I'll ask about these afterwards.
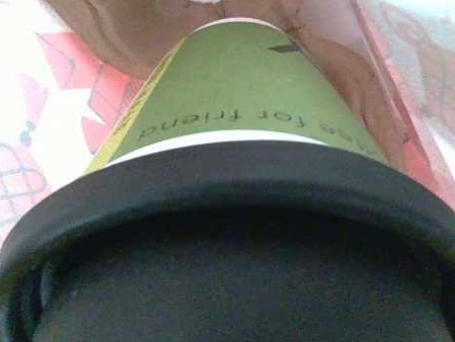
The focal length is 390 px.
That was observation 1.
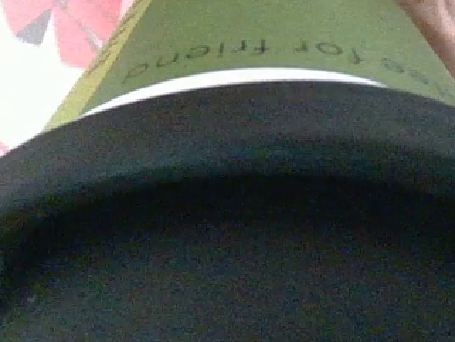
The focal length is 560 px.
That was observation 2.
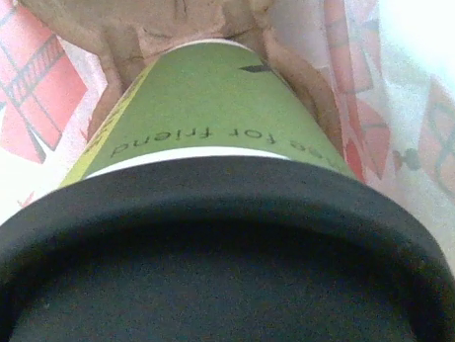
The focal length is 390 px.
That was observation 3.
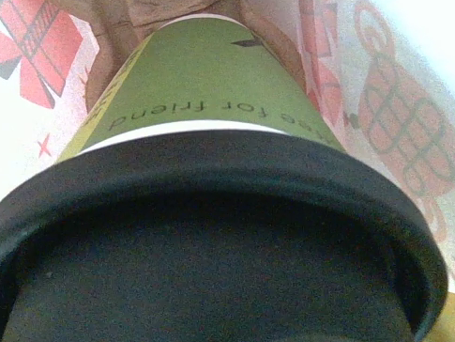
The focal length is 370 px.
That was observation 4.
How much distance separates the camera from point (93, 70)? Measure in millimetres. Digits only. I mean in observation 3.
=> 186
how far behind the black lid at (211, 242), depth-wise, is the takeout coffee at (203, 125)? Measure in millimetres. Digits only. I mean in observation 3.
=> 21
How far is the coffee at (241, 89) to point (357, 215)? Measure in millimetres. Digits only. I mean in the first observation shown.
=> 42
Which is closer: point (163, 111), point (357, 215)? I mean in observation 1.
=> point (357, 215)
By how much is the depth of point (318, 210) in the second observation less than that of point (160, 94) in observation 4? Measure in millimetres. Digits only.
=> 21
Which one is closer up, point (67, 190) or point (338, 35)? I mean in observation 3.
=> point (67, 190)
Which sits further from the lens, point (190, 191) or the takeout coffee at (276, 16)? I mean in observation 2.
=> takeout coffee at (276, 16)
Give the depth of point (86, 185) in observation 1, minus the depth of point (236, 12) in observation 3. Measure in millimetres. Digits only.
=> -106
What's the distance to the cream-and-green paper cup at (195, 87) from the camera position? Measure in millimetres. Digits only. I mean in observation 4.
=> 80
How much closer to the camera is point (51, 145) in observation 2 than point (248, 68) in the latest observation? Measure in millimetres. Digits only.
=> 32
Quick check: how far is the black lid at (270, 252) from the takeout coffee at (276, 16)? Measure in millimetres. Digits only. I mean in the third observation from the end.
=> 41
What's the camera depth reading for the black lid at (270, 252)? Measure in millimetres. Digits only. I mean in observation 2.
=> 55
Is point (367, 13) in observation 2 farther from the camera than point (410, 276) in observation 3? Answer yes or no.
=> yes
